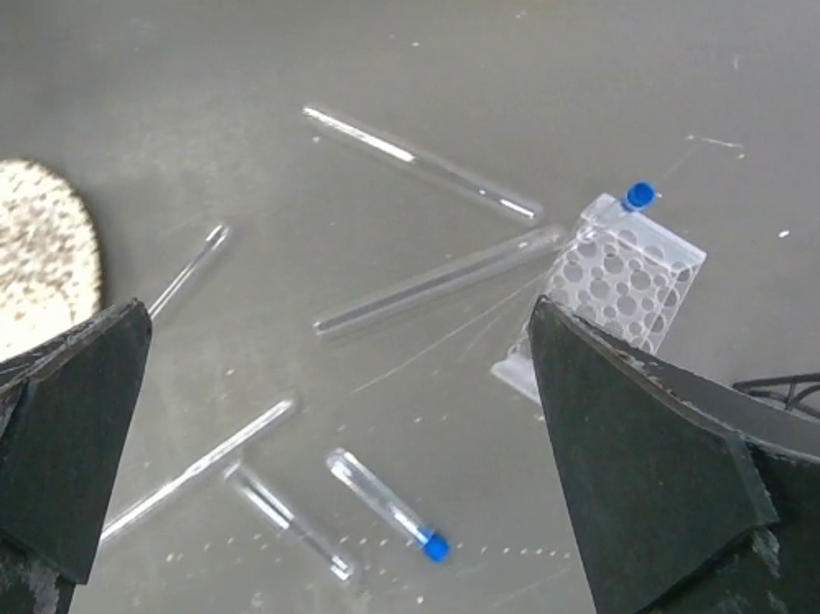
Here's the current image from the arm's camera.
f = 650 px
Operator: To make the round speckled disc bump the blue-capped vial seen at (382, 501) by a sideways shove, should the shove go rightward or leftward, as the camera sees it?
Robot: rightward
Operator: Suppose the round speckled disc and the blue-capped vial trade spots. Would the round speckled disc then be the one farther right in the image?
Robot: yes
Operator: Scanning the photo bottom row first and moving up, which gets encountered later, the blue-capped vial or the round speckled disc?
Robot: the round speckled disc
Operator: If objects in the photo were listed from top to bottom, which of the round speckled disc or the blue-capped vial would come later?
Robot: the blue-capped vial
